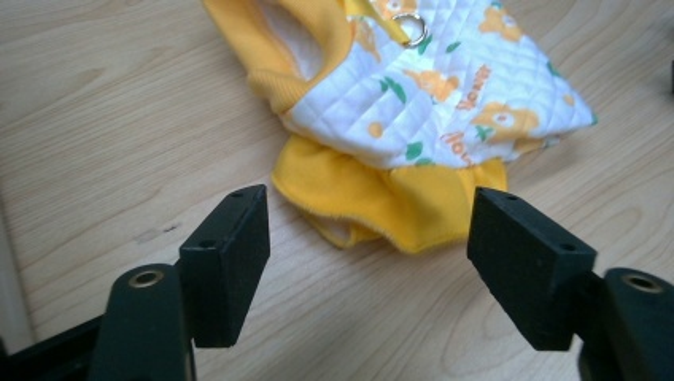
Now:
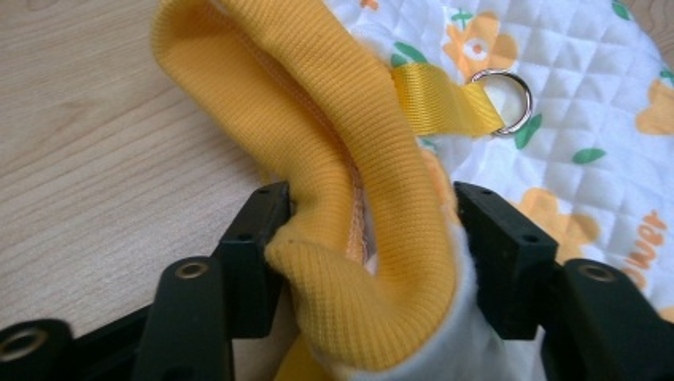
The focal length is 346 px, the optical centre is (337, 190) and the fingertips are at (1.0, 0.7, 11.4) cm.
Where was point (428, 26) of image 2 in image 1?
out of view
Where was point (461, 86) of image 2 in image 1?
[384, 20]
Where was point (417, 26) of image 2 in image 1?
out of view
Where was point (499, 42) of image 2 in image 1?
[407, 1]
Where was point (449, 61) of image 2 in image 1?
[378, 9]
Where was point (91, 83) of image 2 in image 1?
[166, 38]
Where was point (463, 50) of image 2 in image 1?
[387, 6]
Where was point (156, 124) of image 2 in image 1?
[204, 57]
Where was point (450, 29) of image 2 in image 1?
out of view
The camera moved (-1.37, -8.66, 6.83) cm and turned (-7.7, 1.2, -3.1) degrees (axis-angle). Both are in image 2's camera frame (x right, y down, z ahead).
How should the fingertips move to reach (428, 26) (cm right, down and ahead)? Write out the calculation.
Match in image 1: out of view, so can't triangulate
Estimated depth ≈ 12.5 cm
Right of the camera = (x - centre x) * depth / focal length = (428 - 337) * 12.5 / 346 = 3.3 cm
Down from the camera = (y - centre y) * depth / focal length = (26 - 190) * 12.5 / 346 = -5.9 cm
From the fingertips = (right, down, depth) - fingertips = (3.3, -5.9, 12.5) - (1.0, 0.7, 11.4) = (2.3, -6.6, 1.1) cm
Between the fingers? no
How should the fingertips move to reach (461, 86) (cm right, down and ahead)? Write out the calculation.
Match in image 1: (384, 20)
Lens distortion: small
Corrected for the turn = (384, 20) rotated by (7.7, -1.2, 3.1) degrees = (391, -39)
Parallax in y = -39 - 86 = -125 px
Pixels from centre = -39 - 190 = -229 px
Depth = (focal length * move down - pixels from centre * move ahead) / parallax = (346 * (-8.66) - (-229) * 6.83) / (-125) = (-2996.36 - (-1564.07)) / (-125) = -1432.29 / (-125) = 11.5 cm
Right of the camera = (x - centre x) * depth / focal length = (461 - 337) * 11.5 / 346 = 4.1 cm
Down from the camera = (y - centre y) * depth / focal length = (86 - 190) * 11.5 / 346 = -3.5 cm
From the fingertips = (right, down, depth) - fingertips = (4.1, -3.5, 11.5) - (1.0, 0.7, 11.4) = (3.1, -4.2, 0.1) cm
Between the fingers? no
